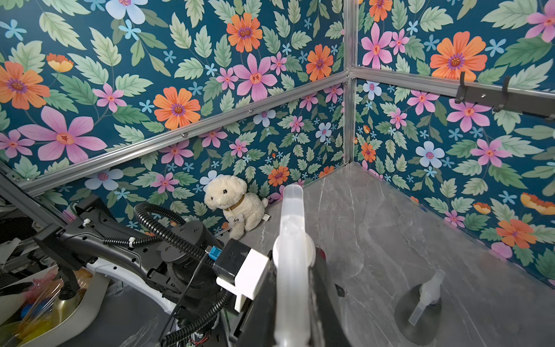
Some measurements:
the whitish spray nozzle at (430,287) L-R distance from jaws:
26.0 cm right
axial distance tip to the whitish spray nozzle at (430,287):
16.8 cm
